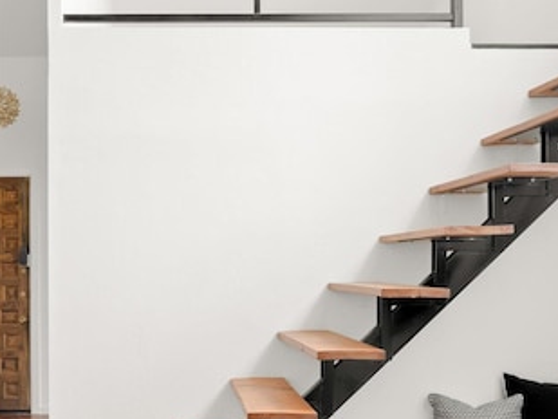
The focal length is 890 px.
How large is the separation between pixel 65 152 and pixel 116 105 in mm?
334

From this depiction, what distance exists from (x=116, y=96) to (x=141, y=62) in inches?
8.1

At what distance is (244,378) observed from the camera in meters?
4.23

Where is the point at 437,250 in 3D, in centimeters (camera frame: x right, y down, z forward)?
(68, 18, 395)

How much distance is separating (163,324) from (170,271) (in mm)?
256

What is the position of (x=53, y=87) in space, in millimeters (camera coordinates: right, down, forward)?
(-1085, -589, 4205)

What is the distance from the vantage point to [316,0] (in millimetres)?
7765

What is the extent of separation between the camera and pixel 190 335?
423cm

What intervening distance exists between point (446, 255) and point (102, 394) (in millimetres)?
1726

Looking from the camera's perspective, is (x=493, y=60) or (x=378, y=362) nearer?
(x=378, y=362)

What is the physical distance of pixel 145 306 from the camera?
4.21m

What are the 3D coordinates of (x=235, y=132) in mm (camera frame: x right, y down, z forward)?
(-214, -372, 4335)

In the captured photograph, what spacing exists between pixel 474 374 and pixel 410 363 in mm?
308

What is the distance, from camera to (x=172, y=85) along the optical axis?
4.30 m

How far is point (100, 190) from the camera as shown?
4.21 m

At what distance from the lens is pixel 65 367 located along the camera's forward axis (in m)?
4.13

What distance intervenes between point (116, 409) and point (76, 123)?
4.56 feet

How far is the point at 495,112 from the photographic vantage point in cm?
448

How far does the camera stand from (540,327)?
4402 mm
